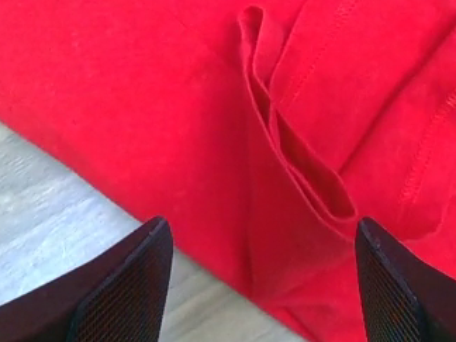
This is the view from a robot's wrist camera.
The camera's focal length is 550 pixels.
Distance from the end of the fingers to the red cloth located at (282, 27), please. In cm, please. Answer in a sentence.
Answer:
It measures 10 cm.
